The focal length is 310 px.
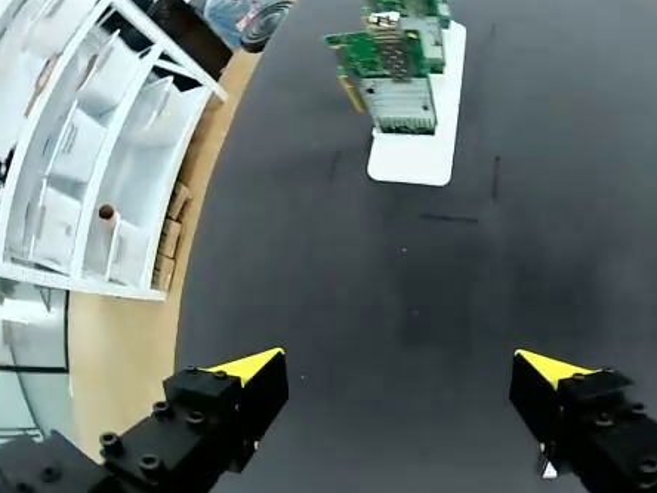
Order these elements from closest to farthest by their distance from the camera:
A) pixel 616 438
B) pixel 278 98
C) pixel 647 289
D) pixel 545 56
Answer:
pixel 616 438, pixel 647 289, pixel 545 56, pixel 278 98

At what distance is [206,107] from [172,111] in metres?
0.387

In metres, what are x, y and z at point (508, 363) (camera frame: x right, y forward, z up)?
(0.146, 0.216, -0.101)

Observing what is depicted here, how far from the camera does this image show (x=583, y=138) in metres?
0.218

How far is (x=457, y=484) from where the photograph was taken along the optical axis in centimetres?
20.8

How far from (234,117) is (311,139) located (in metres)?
0.148

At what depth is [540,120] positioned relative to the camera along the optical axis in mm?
240

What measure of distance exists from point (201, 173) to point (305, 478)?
155.8cm

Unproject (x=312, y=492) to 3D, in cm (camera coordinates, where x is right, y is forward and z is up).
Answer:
(-3.4, 26.1, -26.3)

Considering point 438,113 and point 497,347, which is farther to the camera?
point 438,113

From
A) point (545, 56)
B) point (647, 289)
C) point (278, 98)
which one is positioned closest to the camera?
point (647, 289)

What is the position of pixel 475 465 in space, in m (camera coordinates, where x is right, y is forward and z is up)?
(0.119, 0.206, -0.201)

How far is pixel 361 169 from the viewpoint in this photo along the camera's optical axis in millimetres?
308

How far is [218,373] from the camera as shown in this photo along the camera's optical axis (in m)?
0.083

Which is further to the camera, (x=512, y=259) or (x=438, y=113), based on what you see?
(x=438, y=113)

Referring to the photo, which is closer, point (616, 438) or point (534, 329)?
point (616, 438)

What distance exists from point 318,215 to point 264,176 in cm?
9.4

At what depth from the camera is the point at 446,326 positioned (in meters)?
0.245

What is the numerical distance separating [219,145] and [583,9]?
5.310ft

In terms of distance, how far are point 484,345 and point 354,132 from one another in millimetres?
250

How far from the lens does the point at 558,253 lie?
21.5 centimetres

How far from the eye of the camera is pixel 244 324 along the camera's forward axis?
328 millimetres

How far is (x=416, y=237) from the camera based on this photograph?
0.891 ft
